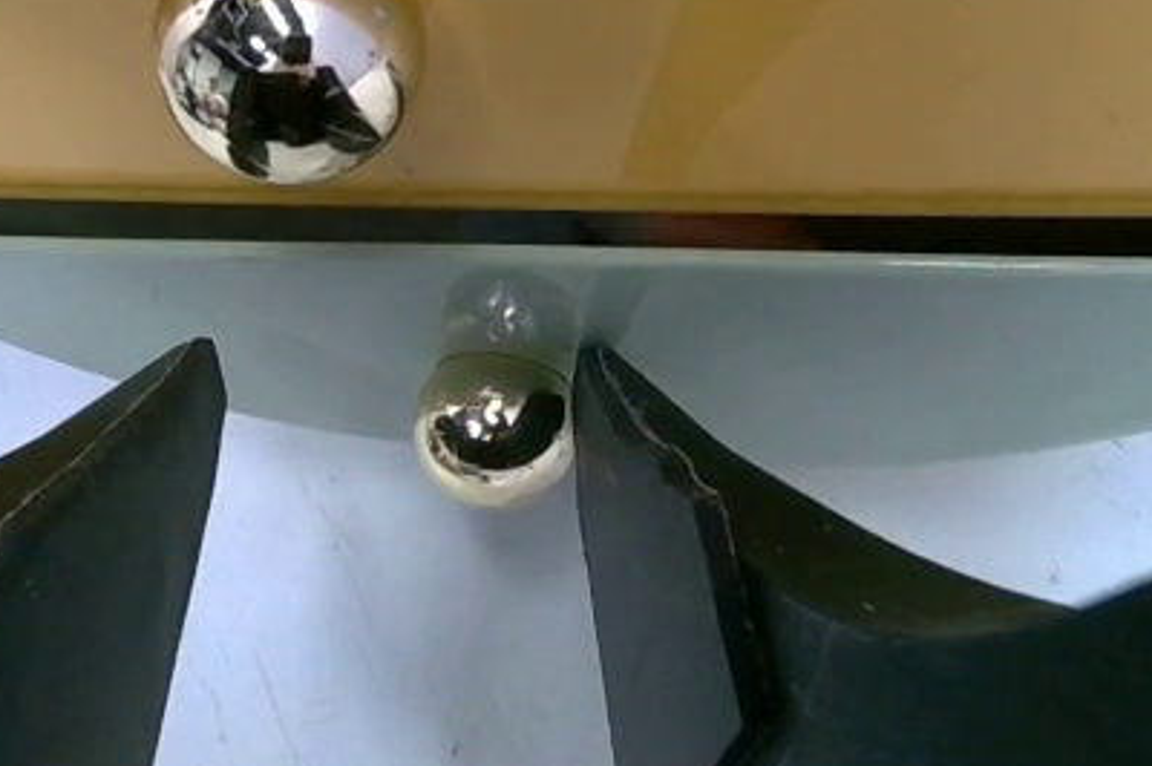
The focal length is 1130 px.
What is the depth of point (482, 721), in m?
0.192
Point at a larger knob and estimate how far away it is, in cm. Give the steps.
Position in the image: (289, 15)
Edges: (156, 46), (421, 46)
Size in pixels = 421 - 156 = 265 px
Real size: about 2.2 cm
Depth = focal length * real size / size in pixels = 1130 * 2.2 / 265 = 9.4 cm
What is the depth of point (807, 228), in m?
0.117
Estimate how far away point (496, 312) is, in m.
0.137
